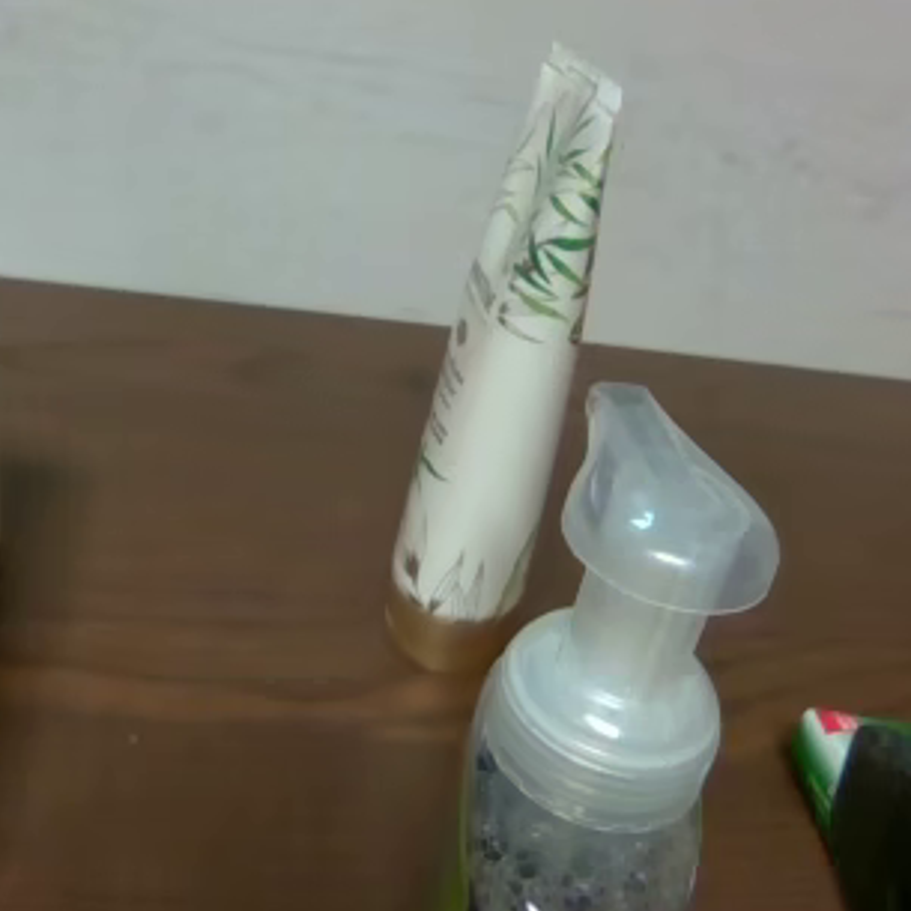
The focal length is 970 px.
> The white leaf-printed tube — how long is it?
About 20.5cm, I think.
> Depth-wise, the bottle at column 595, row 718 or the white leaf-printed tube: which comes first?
The bottle.
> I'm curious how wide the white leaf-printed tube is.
That'd be about 3.9cm.
